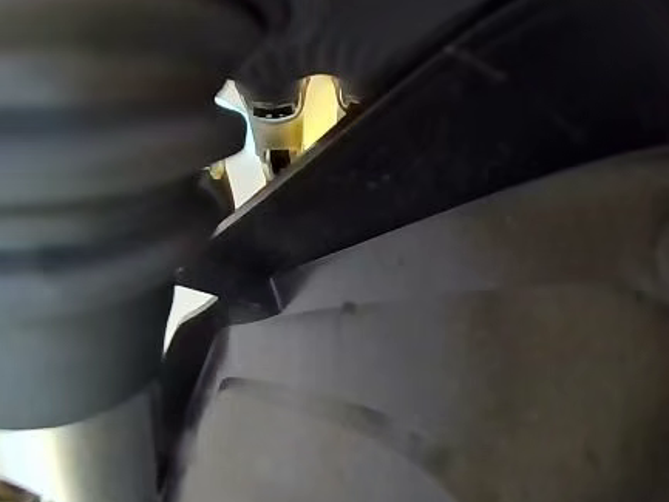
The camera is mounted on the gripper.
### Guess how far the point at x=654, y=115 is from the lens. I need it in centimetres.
7.5 centimetres

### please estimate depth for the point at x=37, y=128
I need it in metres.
0.062 metres

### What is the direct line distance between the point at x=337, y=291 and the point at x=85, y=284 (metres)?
0.061 metres

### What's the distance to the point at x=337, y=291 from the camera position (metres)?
0.122 metres

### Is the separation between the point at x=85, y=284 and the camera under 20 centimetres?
Yes

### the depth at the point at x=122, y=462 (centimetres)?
10.8 centimetres

